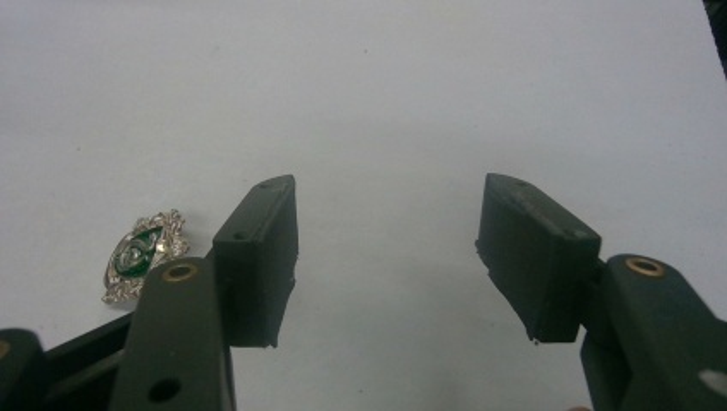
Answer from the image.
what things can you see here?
a silvery ornament with a green center on a pale surface, plus the two dark jaws of the gripper.
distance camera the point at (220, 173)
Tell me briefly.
15.9 centimetres, roughly.
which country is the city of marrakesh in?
morocco
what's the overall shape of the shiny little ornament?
roughly oval with a frilly edge
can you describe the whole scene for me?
the view looks past two dark gripper jaws, held apart, toward a plain pale surface. a small decorative metal piece sits on the left, partly hidden behind the gripper. the rest of the surface is mostly empty.
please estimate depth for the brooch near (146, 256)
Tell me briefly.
Roughly 12.8 centimetres.
